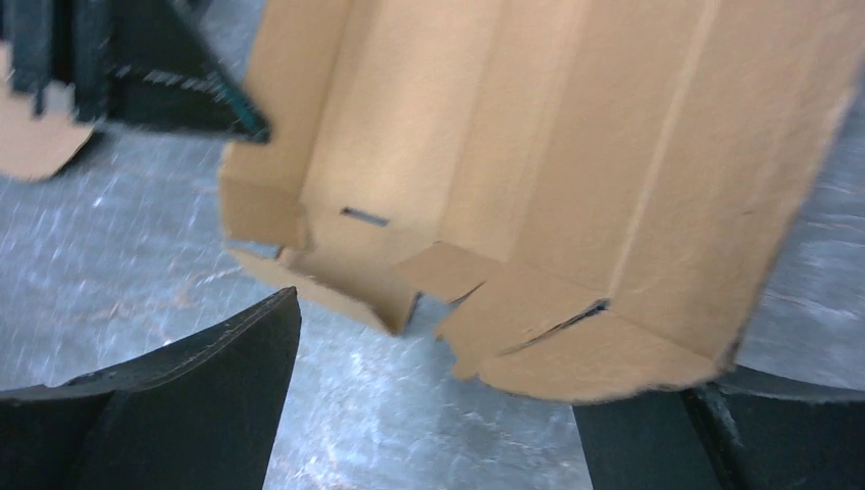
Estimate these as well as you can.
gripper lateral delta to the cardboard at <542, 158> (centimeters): right 5
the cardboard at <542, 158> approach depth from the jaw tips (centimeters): 7
